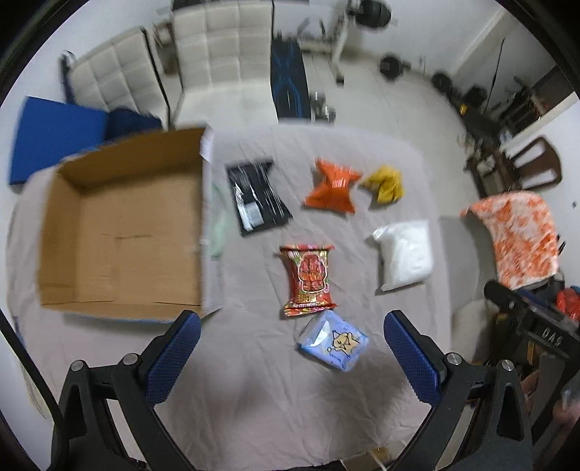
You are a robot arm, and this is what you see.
How far into the scene is the red packet at (308, 277), counting from the camera?
=> 32.0cm.
Can you tell if pixel (372, 208) is more than 90cm away from the camera? Reply YES or NO.
=> NO.
Could you work out the distance between the grey-covered table at (254, 391) and the black packet at (257, 196)?
=> 31.3cm.
What distance separates the white bag at (404, 254) from the camera?
=> 32.1cm.
Range to the yellow bag at (384, 183)?
=> 35.6cm.
Give the depth of the empty cardboard box at (120, 225) relative to the camera.
=> 31.2cm.
Tell me the distance from the camera to pixel (217, 428).
=> 26.7cm.
Give me the depth of pixel (198, 79).
=> 69.3cm.
